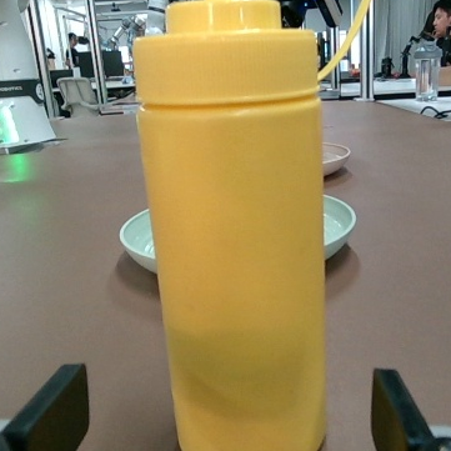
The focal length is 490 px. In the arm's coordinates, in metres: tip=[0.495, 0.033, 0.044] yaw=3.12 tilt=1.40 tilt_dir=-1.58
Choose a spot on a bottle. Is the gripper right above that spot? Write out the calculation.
Bottle: at (229, 133)
Spot straight below the gripper: (234, 379)
Gap right in the picture ≈ 0.006 m
Gap up in the picture ≈ 0.002 m
Picture right, in the arm's axes = (cos(yaw), sin(yaw)) = (cos(3.12), sin(3.12)) = (-1.000, 0.022)
Picture up, in the arm's axes = (-sin(yaw), cos(yaw)) = (-0.022, -1.000)
Move = gap right × picture right + gap up × picture up = 0.006 × (-1.000, 0.022) + 0.002 × (-0.022, -1.000) = (-0.006, -0.002) m
Goal = tip + move = (0.495, 0.033) + (-0.006, -0.002) = (0.489, 0.031) m
Distance to move = √((-0.006)² + (-0.002)²) = 0.006 m
Lined up (within 0.02 m)? 0.006 < 0.02, so yes
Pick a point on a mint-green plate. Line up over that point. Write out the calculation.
Mint-green plate: at (340, 216)
Spot straight below the gripper: (234, 379)
Gap right in the picture ≈ 0.076 m
Gap up in the picture ≈ 0.269 m
Picture right, in the arm's axes = (cos(yaw), sin(yaw)) = (cos(3.12), sin(3.12)) = (-1.000, 0.022)
Picture up, in the arm's axes = (-sin(yaw), cos(yaw)) = (-0.022, -1.000)
Move = gap right × picture right + gap up × picture up = 0.076 × (-1.000, 0.022) + 0.269 × (-0.022, -1.000) = (-0.082, -0.267) m
Goal = tip + move = (0.495, 0.033) + (-0.082, -0.267) = (0.413, -0.234) m
Distance to move = √((-0.082)² + (-0.267)²) = 0.279 m
Lined up to begin with (within 0.02 m)? 0.279 ≥ 0.02, so no
